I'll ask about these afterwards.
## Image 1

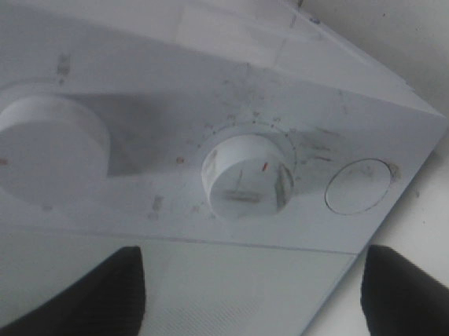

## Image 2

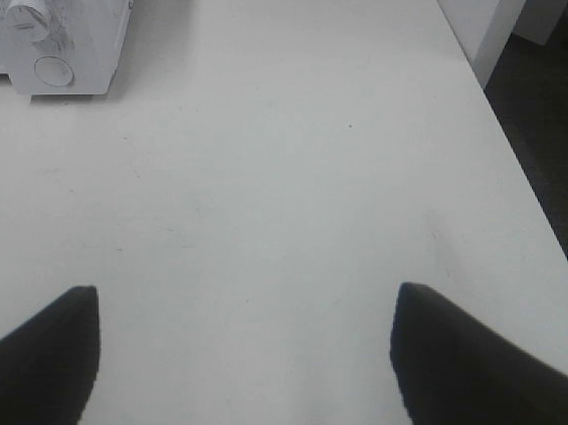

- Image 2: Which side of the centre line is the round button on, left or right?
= left
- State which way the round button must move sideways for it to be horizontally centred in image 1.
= left
